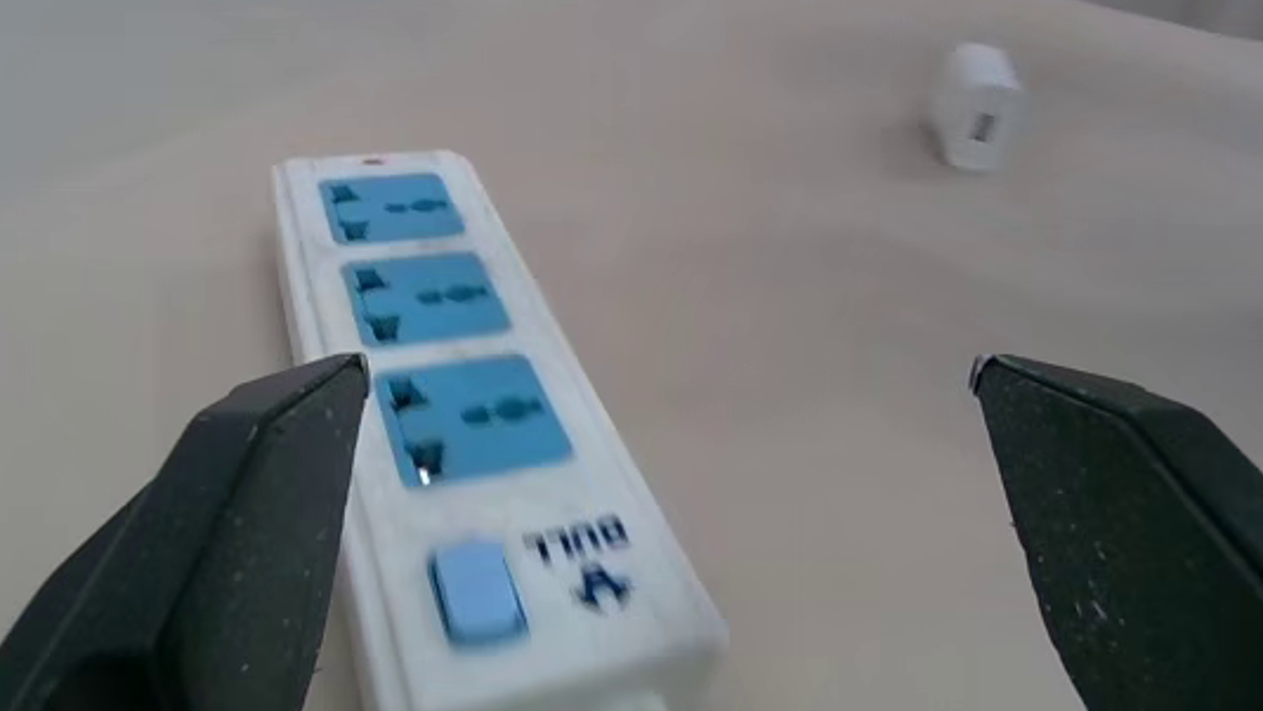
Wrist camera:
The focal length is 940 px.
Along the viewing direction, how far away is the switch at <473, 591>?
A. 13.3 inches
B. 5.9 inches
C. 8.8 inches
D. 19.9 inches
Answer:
B.
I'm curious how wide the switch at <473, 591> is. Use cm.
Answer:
1.3 centimeters
